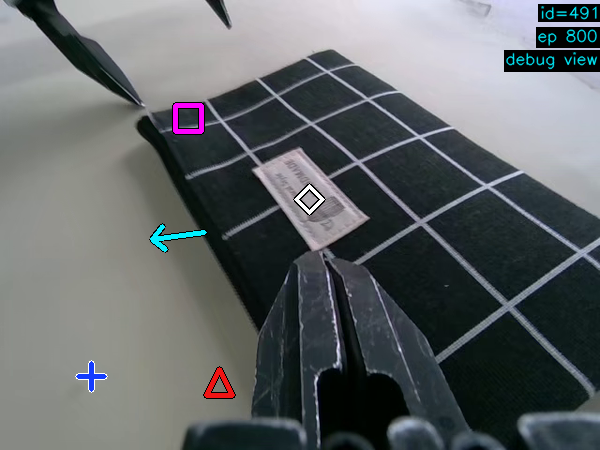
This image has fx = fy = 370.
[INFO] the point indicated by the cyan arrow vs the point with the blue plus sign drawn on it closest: point with the blue plus sign drawn on it
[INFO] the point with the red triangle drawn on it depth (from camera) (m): 0.131
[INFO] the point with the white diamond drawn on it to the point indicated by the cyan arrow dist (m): 0.081
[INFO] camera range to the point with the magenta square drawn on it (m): 0.183
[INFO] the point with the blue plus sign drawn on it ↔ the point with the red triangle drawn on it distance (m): 0.051
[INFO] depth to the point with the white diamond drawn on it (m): 0.141
